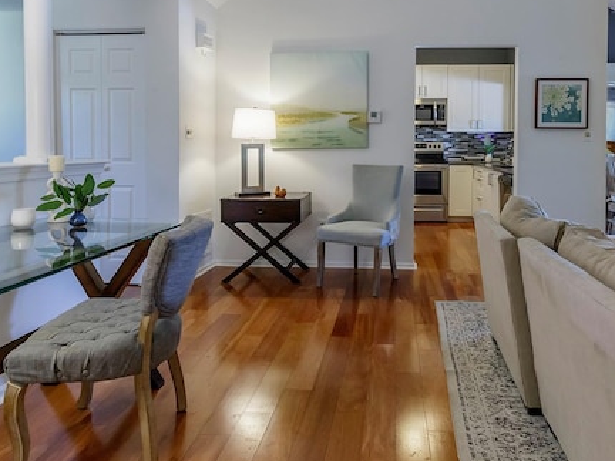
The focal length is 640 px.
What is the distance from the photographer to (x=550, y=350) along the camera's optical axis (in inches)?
81.4

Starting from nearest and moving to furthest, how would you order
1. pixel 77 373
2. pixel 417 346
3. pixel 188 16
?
pixel 77 373 < pixel 417 346 < pixel 188 16

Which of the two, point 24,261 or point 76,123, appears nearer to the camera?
point 24,261

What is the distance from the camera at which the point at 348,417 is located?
258 cm

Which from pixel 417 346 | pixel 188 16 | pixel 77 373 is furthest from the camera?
pixel 188 16

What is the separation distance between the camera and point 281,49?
19.0 feet

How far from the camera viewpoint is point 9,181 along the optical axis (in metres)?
3.06

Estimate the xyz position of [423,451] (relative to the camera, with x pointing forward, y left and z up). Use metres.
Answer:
(2.25, -0.42, -0.79)

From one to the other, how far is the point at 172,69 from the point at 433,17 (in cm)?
228

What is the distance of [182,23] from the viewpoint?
16.7 ft

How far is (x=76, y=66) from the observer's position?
17.3 ft

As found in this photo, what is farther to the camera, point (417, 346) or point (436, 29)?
point (436, 29)

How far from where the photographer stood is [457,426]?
8.00 feet

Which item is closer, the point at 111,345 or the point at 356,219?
the point at 111,345

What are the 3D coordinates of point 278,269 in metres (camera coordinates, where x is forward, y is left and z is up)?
(5.46, 0.24, -0.33)

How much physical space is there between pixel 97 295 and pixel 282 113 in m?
3.11

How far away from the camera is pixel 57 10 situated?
5227 mm

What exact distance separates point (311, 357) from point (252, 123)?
8.53 ft

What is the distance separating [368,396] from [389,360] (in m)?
0.51

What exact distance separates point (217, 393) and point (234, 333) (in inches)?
37.8

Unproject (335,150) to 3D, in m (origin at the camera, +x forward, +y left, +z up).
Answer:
(5.80, -0.25, 0.72)

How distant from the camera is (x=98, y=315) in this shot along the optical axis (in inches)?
98.0

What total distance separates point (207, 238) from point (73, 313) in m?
0.61
